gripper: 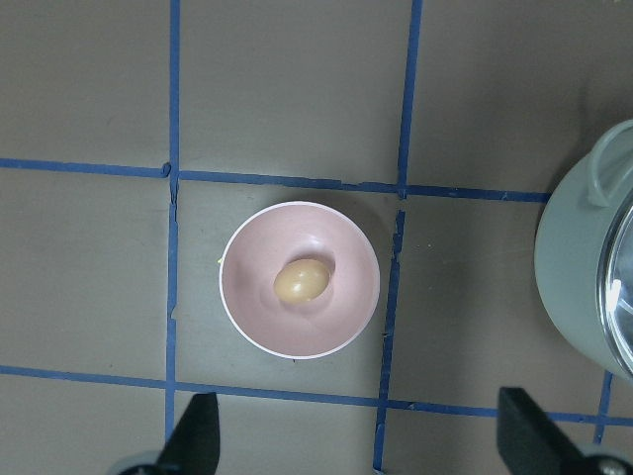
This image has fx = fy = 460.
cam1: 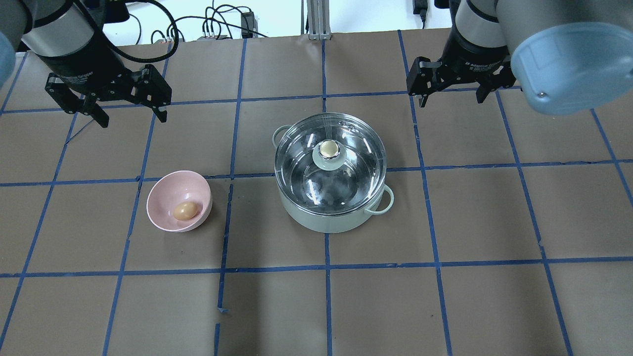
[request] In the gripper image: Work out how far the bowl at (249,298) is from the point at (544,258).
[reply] about 29.2 centimeters
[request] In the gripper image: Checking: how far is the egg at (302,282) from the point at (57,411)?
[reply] about 33.5 centimeters
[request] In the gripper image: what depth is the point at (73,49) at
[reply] about 46.6 centimeters
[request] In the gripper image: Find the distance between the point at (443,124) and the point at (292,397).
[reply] about 33.5 centimeters
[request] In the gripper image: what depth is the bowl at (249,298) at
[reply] about 46.6 centimeters
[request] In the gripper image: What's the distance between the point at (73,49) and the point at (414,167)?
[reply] about 36.9 centimeters
